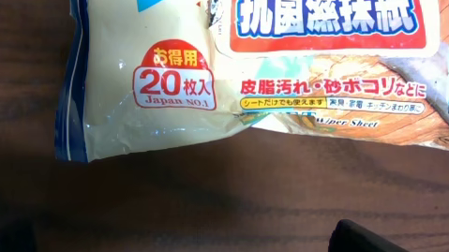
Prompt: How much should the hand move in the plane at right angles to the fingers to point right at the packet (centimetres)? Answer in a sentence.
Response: 5.7 centimeters right and 4.6 centimeters up should do it.

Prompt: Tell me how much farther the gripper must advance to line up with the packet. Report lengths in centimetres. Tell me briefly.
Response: About 6.3 centimeters, forward only.

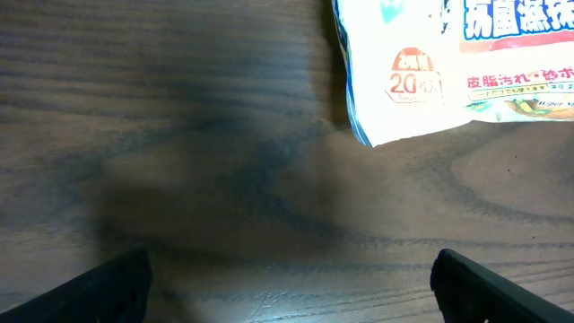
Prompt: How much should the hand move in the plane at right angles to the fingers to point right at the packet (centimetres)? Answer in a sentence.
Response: 8.9 centimeters right and 5.2 centimeters up should do it.

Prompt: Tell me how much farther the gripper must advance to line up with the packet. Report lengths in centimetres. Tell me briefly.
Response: About 9.0 centimeters, forward only.

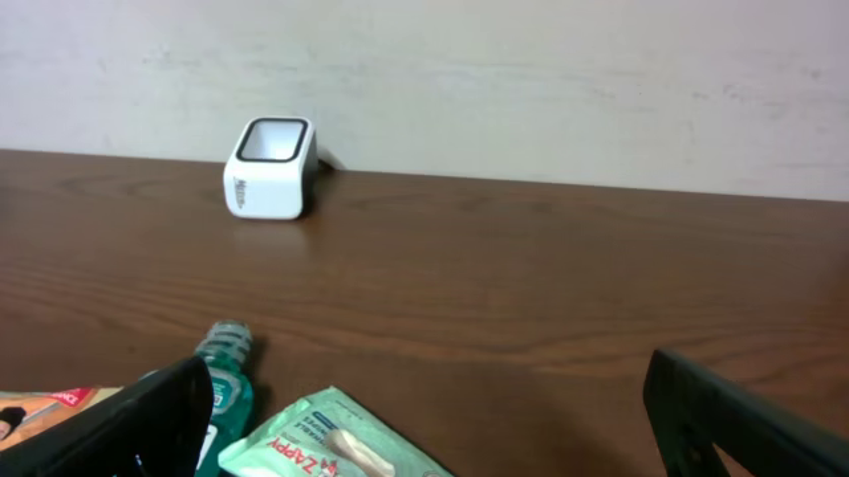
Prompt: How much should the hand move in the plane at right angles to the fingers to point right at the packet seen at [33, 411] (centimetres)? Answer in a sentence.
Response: 20.2 centimeters left and 10.4 centimeters down should do it.

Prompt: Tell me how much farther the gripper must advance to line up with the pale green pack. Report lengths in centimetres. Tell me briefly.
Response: About 7.9 centimeters, forward only.

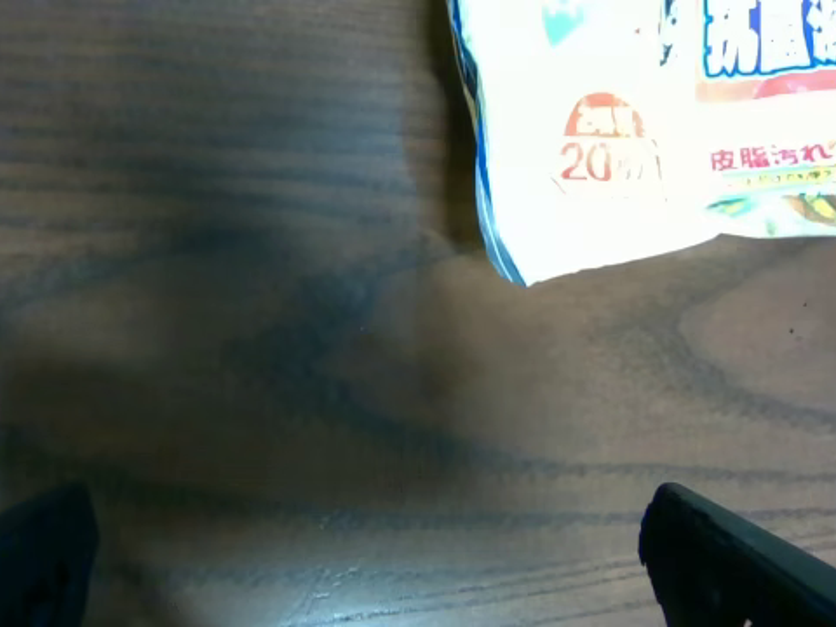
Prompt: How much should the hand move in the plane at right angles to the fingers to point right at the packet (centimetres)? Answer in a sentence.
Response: 8.9 centimeters right and 5.2 centimeters up should do it.

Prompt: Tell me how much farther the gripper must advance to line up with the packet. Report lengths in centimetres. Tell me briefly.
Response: About 9.0 centimeters, forward only.

